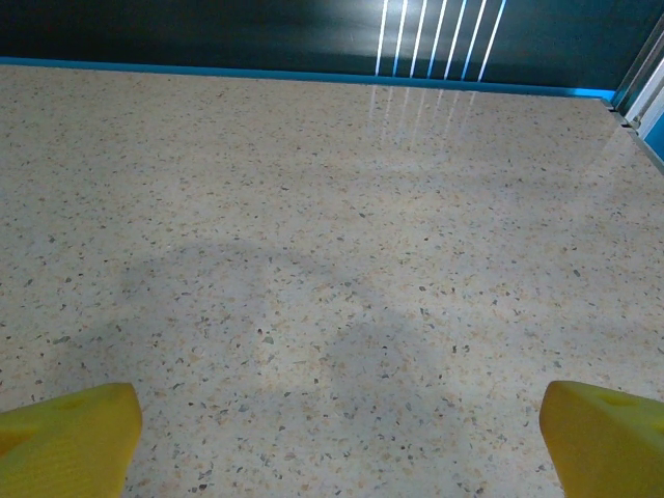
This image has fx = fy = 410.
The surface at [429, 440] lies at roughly 0.18 m from the camera.
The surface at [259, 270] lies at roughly 0.23 m from the camera.
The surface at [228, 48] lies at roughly 0.41 m from the camera.
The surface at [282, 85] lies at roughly 0.38 m from the camera.
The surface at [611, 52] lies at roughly 0.41 m from the camera.
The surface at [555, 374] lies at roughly 0.20 m from the camera.
